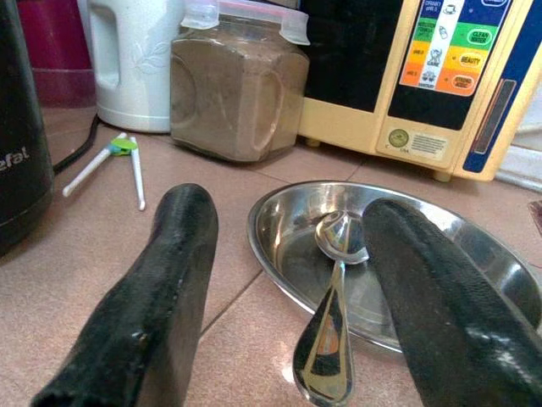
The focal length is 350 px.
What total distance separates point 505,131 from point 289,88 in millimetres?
214

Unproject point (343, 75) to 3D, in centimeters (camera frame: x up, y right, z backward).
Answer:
(13.6, 7.5, -36.5)

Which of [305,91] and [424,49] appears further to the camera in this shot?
[305,91]

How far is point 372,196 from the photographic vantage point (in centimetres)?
25.8

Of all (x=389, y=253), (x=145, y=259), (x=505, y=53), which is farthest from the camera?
(x=505, y=53)

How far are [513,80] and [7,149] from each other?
0.390 metres

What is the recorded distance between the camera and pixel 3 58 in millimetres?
170

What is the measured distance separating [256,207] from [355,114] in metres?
0.212

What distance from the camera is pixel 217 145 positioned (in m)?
0.338

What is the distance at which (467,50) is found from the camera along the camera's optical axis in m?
0.313

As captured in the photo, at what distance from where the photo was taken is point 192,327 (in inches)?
3.07

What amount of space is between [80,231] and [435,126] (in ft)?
1.085

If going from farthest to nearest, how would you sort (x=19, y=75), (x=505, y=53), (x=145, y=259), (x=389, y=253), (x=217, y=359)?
(x=505, y=53) > (x=19, y=75) > (x=217, y=359) > (x=389, y=253) > (x=145, y=259)

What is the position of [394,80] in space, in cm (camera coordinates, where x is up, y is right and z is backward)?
(12.4, 12.3, -34.6)

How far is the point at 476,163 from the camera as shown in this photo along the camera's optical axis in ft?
1.139

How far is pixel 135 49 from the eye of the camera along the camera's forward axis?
0.351 metres

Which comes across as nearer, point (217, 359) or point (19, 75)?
point (217, 359)

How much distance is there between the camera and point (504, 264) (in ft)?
0.677

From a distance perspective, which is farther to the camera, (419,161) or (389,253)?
(419,161)

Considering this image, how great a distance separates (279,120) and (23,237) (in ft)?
0.774

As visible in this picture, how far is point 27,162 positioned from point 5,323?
8.6 centimetres

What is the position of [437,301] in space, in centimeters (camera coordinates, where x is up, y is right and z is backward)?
(-1.9, 3.2, -6.6)

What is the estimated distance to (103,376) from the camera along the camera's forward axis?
0.058 m
